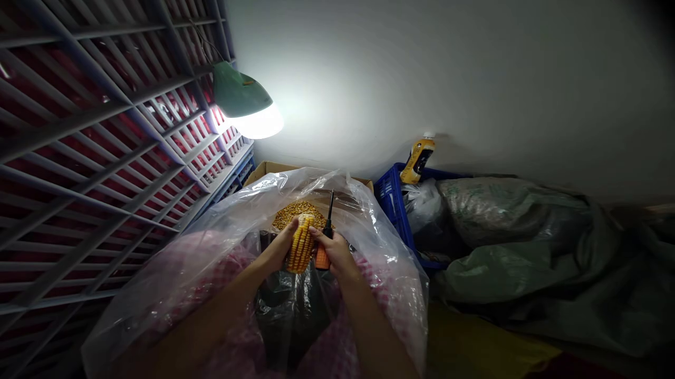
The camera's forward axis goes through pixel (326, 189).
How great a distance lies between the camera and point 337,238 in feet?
1.047

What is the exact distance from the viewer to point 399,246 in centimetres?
31.3

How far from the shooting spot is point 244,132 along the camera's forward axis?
35.7 cm

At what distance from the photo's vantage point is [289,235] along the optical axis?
0.277 m

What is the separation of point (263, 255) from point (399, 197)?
42.7cm

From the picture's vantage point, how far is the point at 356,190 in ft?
1.518

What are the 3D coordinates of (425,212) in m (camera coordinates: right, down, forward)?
(0.310, 0.095, 0.519)

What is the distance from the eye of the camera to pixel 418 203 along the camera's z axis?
0.534m

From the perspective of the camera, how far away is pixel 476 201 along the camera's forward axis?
1.580 ft

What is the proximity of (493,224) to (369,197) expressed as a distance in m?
0.342

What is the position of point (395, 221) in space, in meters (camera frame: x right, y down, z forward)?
(0.211, 0.132, 0.502)

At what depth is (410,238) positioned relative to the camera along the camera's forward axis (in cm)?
42.4

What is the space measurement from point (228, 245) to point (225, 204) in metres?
0.085

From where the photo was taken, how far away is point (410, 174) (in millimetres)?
560

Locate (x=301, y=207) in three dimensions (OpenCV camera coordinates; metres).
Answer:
(-0.111, 0.110, 0.734)
